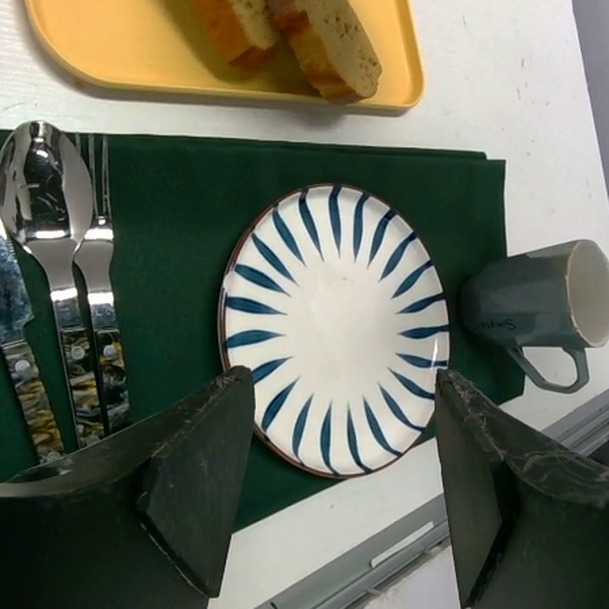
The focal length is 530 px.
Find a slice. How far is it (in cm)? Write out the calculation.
Position in the image: (234, 16)
Opposite edges: (210, 34), (269, 14)
Size in the image = √((269 − 210)² + (34 − 14)²) = 62 px
Real size ≈ 3.9 cm
Distance = focal length × real size / size in the image = 530 × 3.9 / 62 = 33.3 cm
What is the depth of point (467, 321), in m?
0.466
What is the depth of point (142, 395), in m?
0.285
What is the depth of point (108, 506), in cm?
6.4
